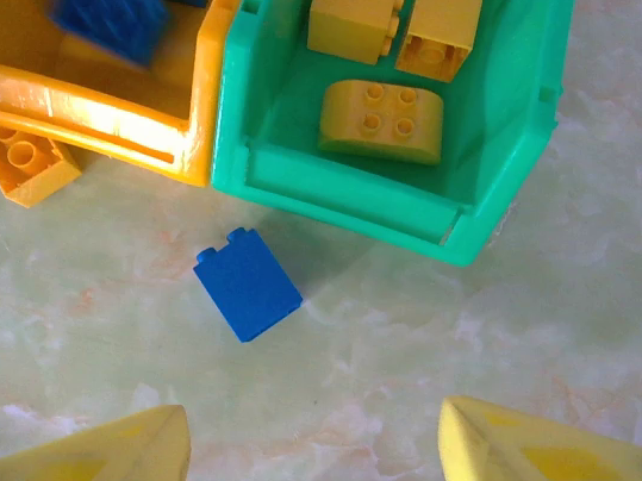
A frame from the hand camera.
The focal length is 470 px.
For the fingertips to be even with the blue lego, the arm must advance 101 mm.
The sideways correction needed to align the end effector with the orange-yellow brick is 137 mm left.
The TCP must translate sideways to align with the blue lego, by 27 mm left.
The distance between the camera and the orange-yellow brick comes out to 219 mm.
